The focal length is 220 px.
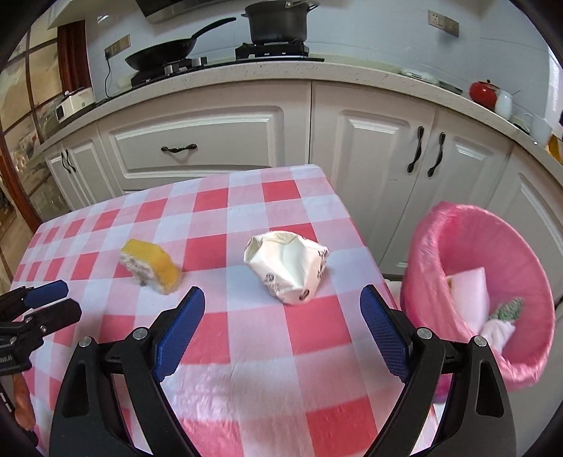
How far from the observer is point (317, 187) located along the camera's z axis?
35.6 centimetres

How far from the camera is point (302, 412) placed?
13.5cm

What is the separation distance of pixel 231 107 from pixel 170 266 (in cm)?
40.9

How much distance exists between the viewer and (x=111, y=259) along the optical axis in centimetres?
25.1

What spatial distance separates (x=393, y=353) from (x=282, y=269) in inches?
4.76

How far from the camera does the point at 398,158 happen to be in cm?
46.2

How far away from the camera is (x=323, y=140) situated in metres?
0.47

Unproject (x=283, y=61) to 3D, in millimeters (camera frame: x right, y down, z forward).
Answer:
(1, -338, 332)

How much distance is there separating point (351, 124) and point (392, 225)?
0.35m

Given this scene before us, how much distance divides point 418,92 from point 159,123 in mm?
656

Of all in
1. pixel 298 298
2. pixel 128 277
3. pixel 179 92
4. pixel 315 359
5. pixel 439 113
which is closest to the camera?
pixel 315 359

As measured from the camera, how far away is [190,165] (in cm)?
58.3

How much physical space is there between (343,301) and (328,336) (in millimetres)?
42

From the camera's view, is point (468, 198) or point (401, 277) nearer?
point (468, 198)

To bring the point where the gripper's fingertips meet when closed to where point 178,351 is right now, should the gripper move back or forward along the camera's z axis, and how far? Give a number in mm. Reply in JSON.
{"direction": "back", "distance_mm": 53}

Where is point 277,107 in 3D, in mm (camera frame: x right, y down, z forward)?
(-14, -282, 432)

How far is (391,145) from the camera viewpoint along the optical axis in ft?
1.46

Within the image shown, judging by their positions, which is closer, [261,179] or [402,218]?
[261,179]

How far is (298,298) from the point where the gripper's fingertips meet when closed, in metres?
0.08

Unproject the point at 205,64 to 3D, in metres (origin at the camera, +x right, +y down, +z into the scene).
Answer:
(-0.220, -0.477, 0.448)

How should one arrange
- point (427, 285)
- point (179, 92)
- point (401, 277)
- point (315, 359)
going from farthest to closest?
point (401, 277)
point (179, 92)
point (315, 359)
point (427, 285)

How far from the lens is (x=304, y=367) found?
166 millimetres

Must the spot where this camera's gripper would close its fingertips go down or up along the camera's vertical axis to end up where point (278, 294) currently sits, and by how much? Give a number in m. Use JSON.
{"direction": "down", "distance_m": 0.020}

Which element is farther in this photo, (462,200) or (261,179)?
(462,200)

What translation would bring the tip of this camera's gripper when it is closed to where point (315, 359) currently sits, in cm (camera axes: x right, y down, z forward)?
(2.8, 7.9, 4.2)

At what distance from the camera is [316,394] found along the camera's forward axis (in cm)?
14.7

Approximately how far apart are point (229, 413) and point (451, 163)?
66.6 centimetres
